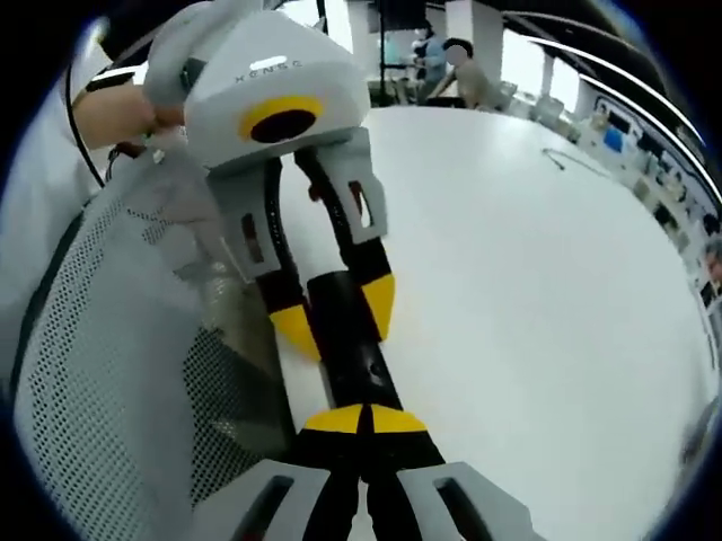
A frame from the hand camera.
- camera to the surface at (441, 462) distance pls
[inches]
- The surface at (441, 462) sits about 2.2 inches away.
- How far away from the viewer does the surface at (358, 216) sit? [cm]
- About 12.3 centimetres from the camera.
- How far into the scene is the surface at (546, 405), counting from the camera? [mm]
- About 124 millimetres from the camera.
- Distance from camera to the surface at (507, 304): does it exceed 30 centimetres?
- No
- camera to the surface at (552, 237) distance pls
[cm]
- It's about 22.3 centimetres away.
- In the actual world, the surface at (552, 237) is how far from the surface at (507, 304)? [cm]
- 14.5 centimetres or so.
